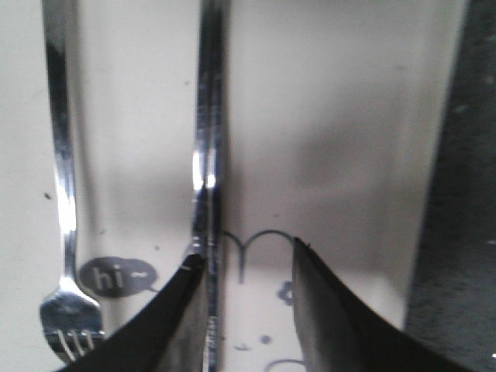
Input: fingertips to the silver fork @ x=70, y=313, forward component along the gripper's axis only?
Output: about 20 millimeters
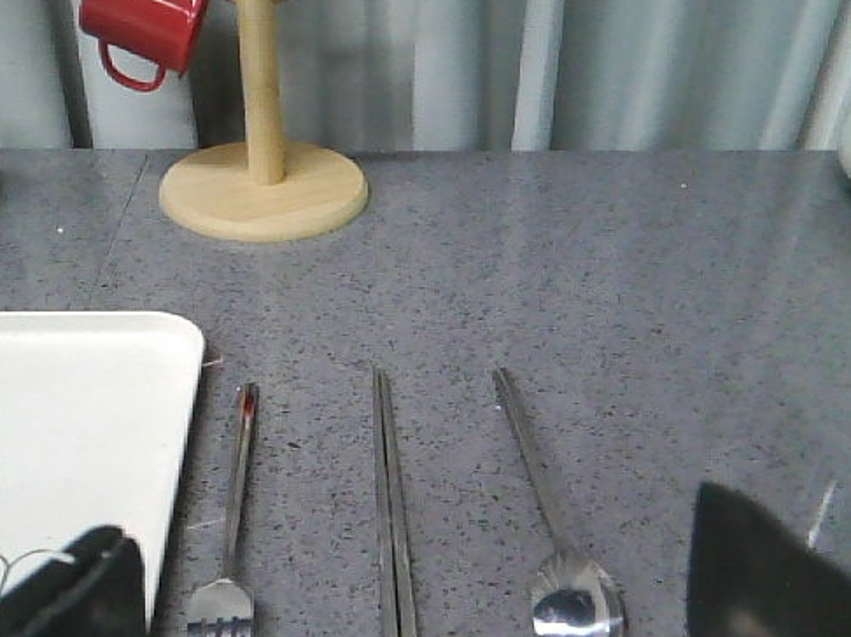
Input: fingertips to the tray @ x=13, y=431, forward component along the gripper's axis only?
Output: about 273 millimeters
